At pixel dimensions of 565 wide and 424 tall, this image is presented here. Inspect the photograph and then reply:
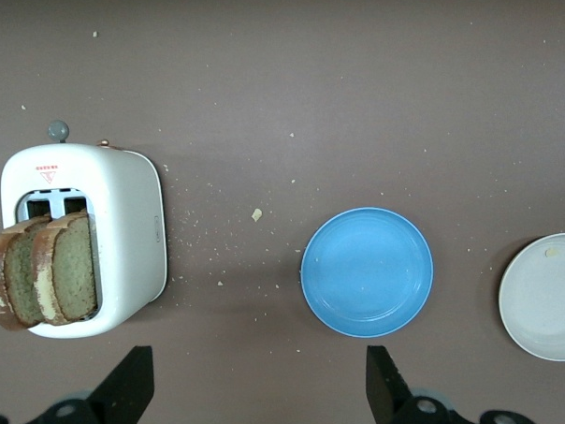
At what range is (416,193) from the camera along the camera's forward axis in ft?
1.82

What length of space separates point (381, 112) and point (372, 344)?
1.184 feet

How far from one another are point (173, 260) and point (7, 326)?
24.1cm

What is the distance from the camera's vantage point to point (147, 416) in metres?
0.58

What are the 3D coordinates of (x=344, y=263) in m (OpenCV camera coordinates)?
(0.095, 0.079, 0.556)

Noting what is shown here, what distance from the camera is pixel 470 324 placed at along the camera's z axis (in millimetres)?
566

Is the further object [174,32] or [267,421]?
[267,421]

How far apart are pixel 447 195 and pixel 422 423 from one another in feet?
1.69

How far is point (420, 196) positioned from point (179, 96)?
39.6 centimetres

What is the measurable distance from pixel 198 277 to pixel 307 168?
9.38 inches

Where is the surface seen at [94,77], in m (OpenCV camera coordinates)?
(-0.284, -0.203, 0.544)

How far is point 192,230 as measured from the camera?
0.56 metres

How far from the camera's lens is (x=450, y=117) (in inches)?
21.57

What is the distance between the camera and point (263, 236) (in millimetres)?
559

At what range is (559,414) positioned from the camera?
1.879 ft

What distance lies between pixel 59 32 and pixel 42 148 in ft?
0.83

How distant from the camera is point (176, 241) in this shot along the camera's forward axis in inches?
22.05

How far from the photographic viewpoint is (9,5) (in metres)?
0.54

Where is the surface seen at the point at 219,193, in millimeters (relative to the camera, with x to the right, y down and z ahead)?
(-96, -29, 555)
